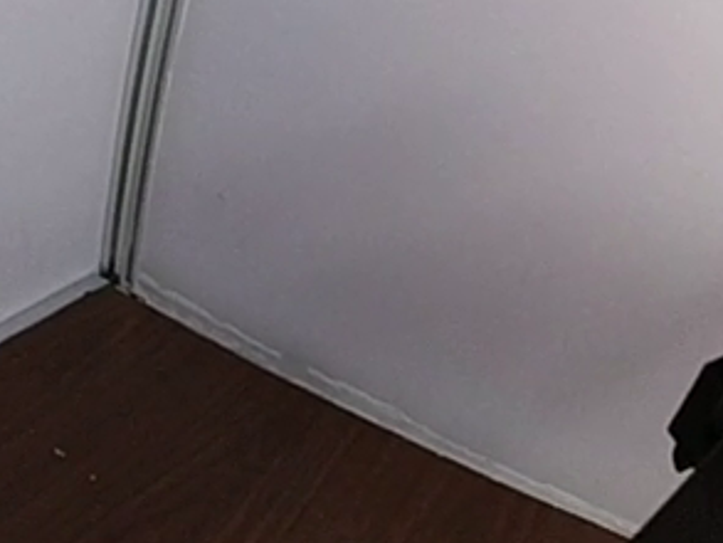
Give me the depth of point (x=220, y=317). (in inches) Roughly 33.0 inches
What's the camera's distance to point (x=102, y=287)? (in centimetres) Roughly 81.9 centimetres
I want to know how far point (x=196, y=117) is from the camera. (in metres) Roughly 0.791 metres
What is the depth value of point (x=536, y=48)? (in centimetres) Roughly 63.2 centimetres
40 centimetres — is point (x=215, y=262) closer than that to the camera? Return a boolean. False
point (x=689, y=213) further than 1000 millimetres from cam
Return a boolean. False
